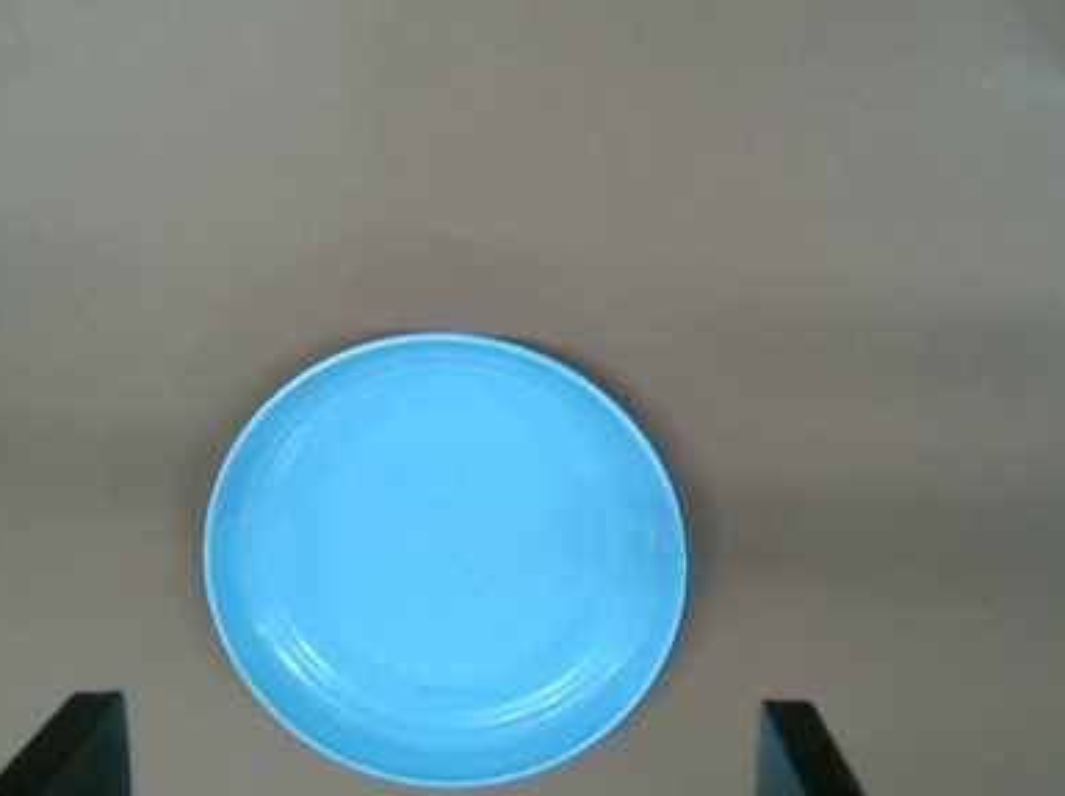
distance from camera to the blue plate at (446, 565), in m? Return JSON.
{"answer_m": 0.456}
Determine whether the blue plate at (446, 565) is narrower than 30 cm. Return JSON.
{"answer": true}
